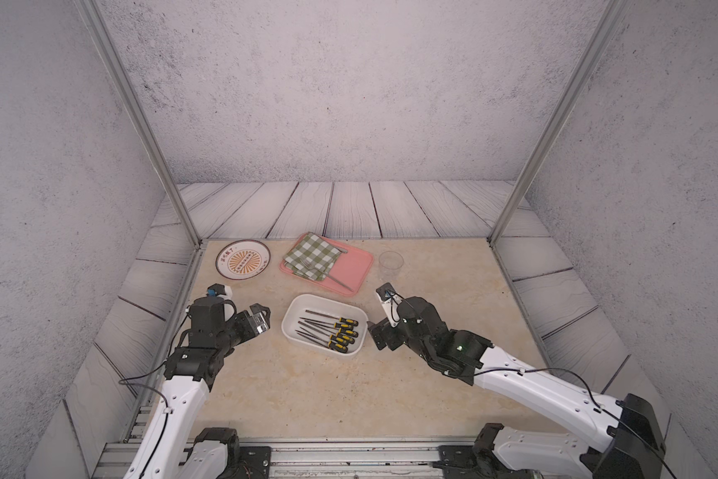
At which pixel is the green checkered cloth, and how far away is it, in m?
(312, 257), 1.157 m
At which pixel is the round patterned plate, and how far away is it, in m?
(238, 259), 1.174 m
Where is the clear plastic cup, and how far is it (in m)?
(389, 262), 1.118 m
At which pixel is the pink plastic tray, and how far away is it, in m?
(349, 271), 1.136 m
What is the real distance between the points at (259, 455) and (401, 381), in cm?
41.4
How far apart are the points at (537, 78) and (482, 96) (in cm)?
13.8
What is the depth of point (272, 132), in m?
0.950
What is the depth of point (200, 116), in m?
0.912
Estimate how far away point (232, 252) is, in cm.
119.6
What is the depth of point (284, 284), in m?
1.105
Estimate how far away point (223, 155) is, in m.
1.007
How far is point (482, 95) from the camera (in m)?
0.873
